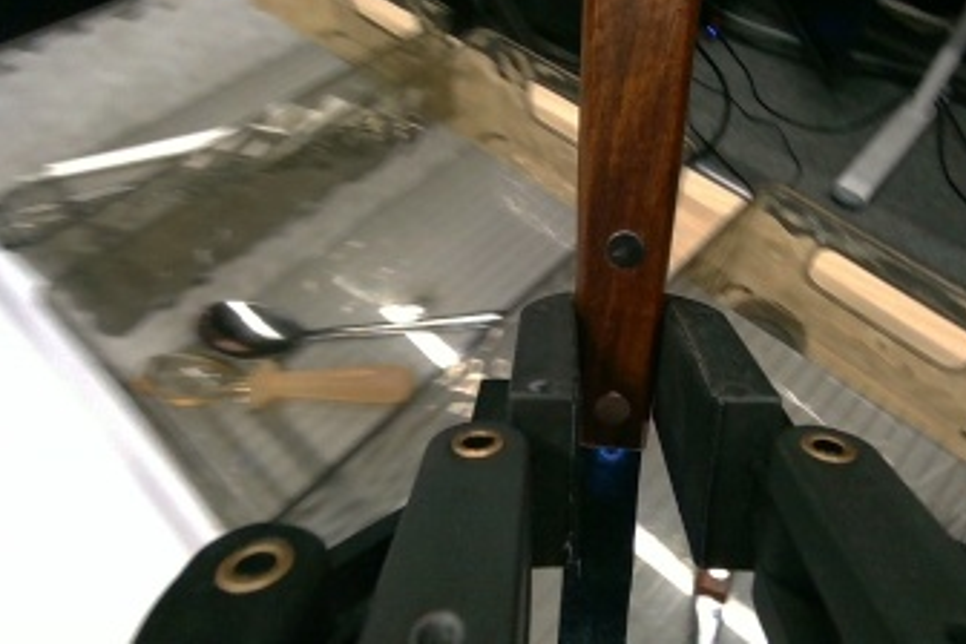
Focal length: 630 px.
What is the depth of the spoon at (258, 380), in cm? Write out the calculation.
True size: about 14.2 cm
Endpoints: (136, 380), (412, 380)
Apparent size = 412 - 136 = 276 px
Distance from the camera = focal length * true size / apparent size = 630 * 14.2 / 276 = 32.4 cm
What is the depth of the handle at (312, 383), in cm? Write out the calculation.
True size: about 7.9 cm
Endpoints: (248, 385), (412, 381)
Apparent size = sqrt((412 - 248)^2 + (385 - 381)^2) = 164 px
Distance from the camera = focal length * true size / apparent size = 630 * 7.9 / 164 = 30.3 cm
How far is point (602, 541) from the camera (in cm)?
9.2
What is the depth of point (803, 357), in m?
0.33
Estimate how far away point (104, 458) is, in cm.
29.4
